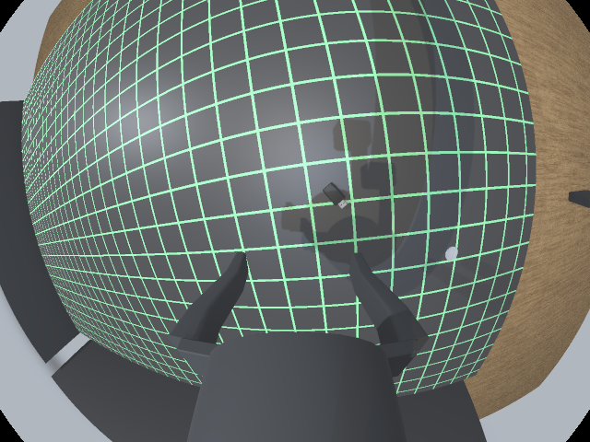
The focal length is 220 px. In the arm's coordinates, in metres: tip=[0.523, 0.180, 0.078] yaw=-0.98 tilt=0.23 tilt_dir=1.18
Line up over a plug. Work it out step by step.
Plug: pixel (335, 195)
Where the gripper would land: (312, 213)
Gap right in the image ≈ 0.023 m
Gap up in the image ≈ 0.022 m
Image right, in the arm's axes = (cos(yaw), sin(yaw)) = (cos(-0.98), sin(-0.98)) = (0.557, -0.830)
Image up, in the arm's axes = (-sin(yaw), cos(yaw)) = (0.830, 0.557)
Move = gap right · image right + gap up · image up = 0.023 · (0.557, -0.830) + 0.022 · (0.830, 0.557) = (0.031, -0.007) m
New position = tip + move = (0.523, 0.180) + (0.031, -0.007) = (0.554, 0.173) m
Length of the move = √(0.031² + (-0.007)²) = 0.032 m
Lined up already (within 0.02 m)? 0.032 ≥ 0.02, so no
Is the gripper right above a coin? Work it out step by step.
Coin: pixel (451, 253)
Where the gripper would land: (312, 213)
Gap right in the image ≈ 0.176 m
Gap up in the image ≈ -0.042 m
Image right, in the arm's axes = (cos(yaw), sin(yaw)) = (cos(-0.98), sin(-0.98)) = (0.557, -0.830)
Image up, in the arm's axes = (-sin(yaw), cos(yaw)) = (0.830, 0.557)
Move = gap right · image right + gap up · image up = 0.176 · (0.557, -0.830) + (-0.042) · (0.830, 0.557) = (0.063, -0.169) m
New position = tip + move = (0.523, 0.180) + (0.063, -0.169) = (0.586, 0.011) m
Length of the move = √(0.063² + (-0.169)²) = 0.180 m
Lined up (within 0.02 m)? 0.180 ≥ 0.02, so no
